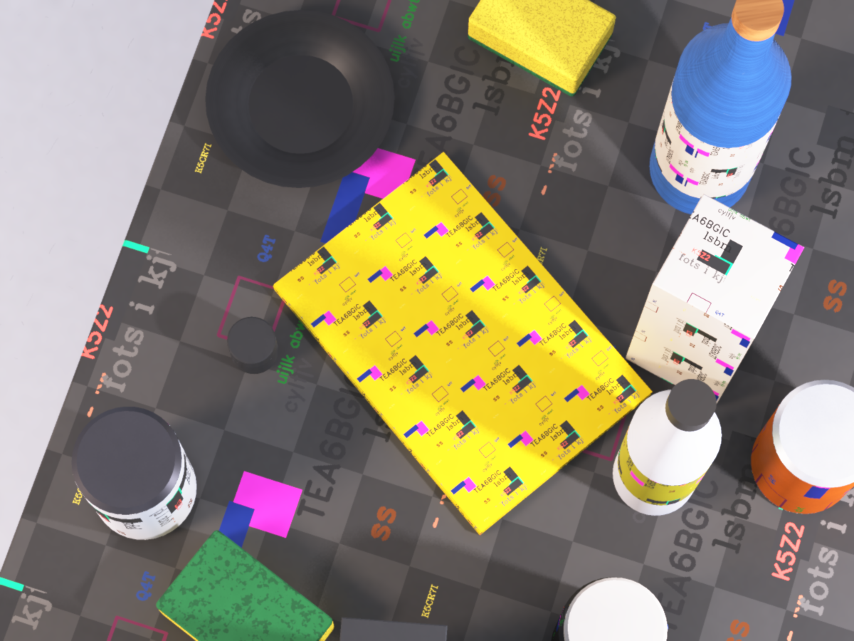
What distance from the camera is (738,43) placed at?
1.40 metres

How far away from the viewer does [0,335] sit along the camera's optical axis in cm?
241.2

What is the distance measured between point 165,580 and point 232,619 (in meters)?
0.07

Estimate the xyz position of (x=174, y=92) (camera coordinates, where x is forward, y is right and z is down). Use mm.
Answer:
(2484, -281, -253)

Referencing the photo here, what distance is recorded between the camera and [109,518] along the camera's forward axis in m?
1.52

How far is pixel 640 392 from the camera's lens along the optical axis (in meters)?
1.61

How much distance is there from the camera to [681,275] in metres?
1.44

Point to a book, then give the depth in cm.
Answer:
(462, 342), 162.3 cm

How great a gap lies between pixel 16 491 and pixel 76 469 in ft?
2.94

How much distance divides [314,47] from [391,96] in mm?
73

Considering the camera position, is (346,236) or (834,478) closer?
(834,478)

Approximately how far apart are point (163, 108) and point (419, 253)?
0.91m

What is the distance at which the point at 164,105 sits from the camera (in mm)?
2480

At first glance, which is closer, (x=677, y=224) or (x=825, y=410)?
(x=825, y=410)

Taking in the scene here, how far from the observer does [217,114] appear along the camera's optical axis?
1662mm

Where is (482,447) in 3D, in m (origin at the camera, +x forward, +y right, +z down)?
(1.603, 0.040, 0.091)

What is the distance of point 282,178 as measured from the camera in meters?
1.65

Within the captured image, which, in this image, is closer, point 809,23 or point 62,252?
point 809,23
